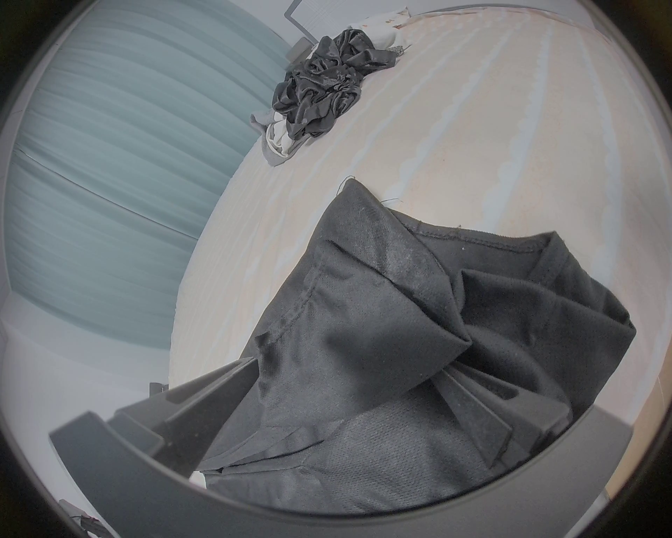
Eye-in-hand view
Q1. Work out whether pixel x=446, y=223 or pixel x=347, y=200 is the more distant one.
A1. Pixel x=347, y=200 is the more distant one.

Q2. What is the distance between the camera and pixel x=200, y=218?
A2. It's about 48.7 inches away.

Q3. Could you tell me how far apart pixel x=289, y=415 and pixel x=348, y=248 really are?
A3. It comes to 5.8 inches.

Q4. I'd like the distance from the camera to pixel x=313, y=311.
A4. Its depth is about 5.9 inches.

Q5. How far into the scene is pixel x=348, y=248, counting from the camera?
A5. Pixel x=348, y=248 sits about 5.7 inches away.

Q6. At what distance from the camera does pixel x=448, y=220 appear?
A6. 4.2 inches, roughly.

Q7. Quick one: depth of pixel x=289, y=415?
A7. The depth is 4.8 inches.

